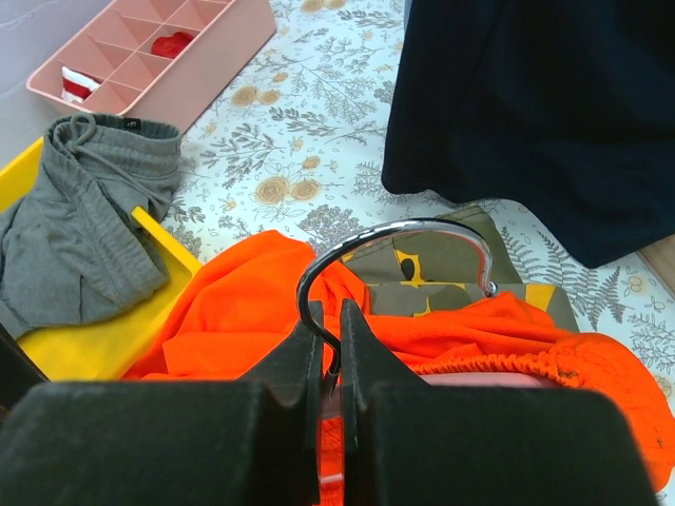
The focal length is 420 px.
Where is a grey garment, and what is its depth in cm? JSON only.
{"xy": [78, 263], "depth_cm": 43.1}
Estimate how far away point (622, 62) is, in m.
0.244
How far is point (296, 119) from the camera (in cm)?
52.1
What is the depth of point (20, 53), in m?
0.570
